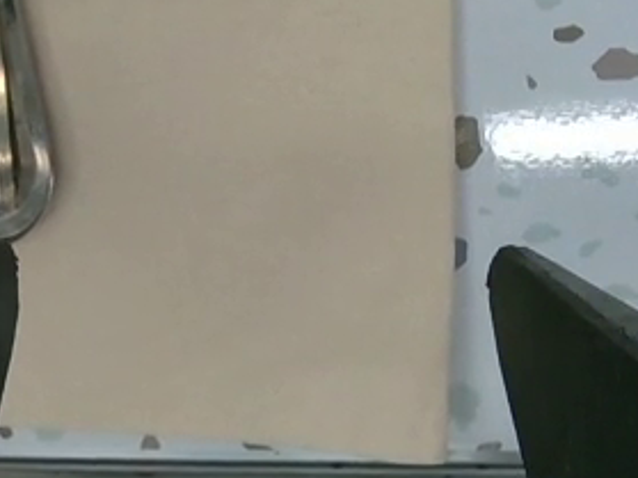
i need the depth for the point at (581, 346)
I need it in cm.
It's 11.1 cm away.

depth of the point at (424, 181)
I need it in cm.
Approximately 34.3 cm.

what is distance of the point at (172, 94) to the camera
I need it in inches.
Around 13.4 in.

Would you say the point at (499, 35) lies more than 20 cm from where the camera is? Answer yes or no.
Yes

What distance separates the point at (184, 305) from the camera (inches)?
14.5 in from the camera.

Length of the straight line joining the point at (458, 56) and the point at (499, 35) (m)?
0.016 m

